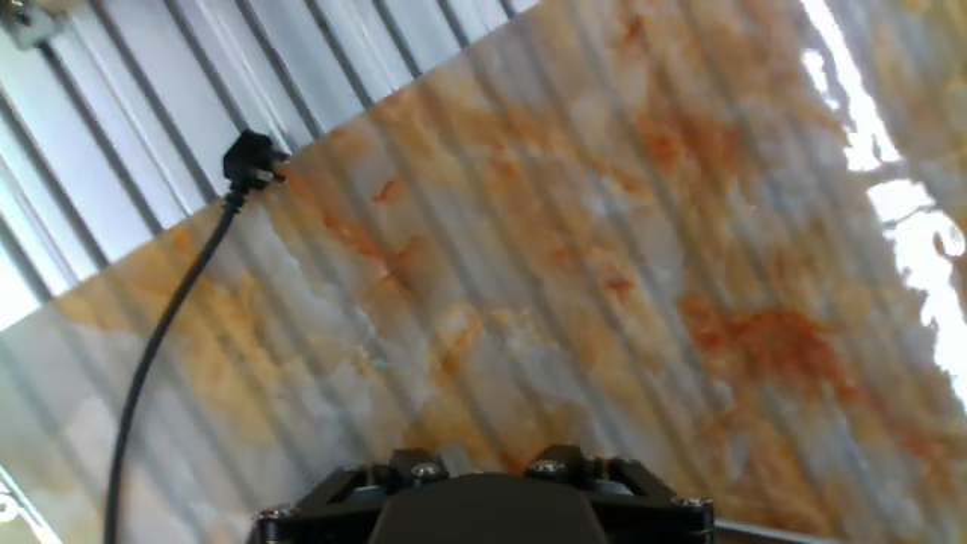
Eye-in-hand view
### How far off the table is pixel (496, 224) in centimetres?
0.0 cm

